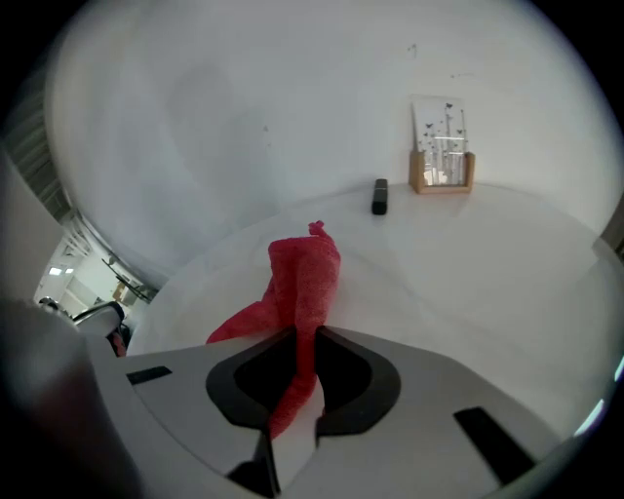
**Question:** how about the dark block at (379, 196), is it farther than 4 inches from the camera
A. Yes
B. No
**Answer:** A

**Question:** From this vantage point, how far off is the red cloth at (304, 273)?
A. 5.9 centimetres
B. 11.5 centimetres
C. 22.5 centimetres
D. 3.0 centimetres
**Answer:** B

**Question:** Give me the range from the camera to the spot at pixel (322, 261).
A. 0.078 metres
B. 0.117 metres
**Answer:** B

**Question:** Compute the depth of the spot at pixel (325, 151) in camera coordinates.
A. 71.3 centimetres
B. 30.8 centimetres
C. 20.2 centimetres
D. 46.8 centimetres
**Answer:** C

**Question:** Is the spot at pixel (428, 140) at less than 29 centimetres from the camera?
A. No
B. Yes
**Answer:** B

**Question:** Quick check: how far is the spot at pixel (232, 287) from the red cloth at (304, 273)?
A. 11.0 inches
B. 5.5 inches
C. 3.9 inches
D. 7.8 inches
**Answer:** B

